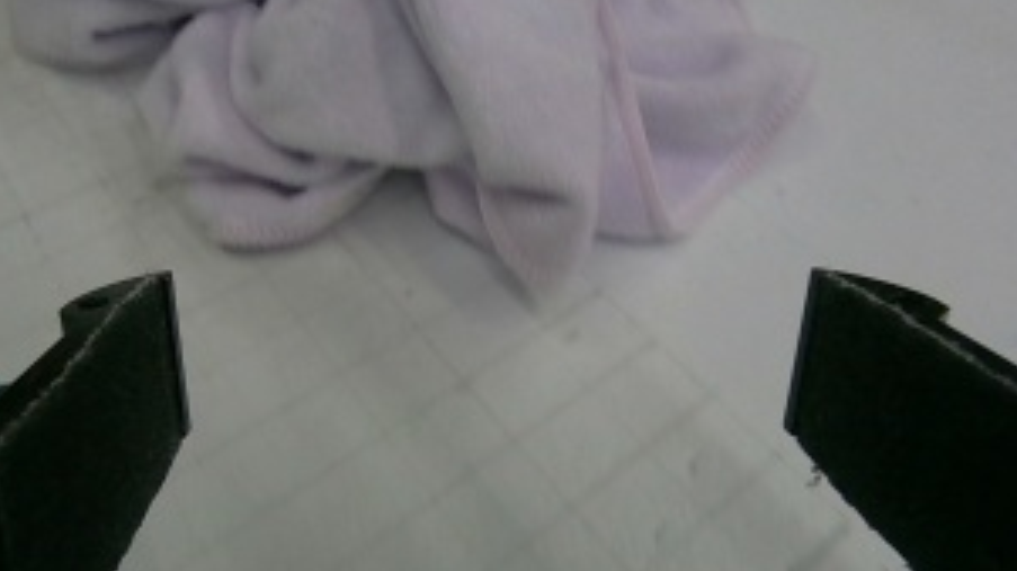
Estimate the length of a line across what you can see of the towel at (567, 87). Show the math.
Real span ≈ 20.5 cm
Edge pixels: (143, 87), (802, 87)
Apparent span = 802 - 143 = 659 px
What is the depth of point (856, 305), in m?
0.086
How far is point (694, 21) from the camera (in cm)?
27.1
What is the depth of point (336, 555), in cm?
15.6
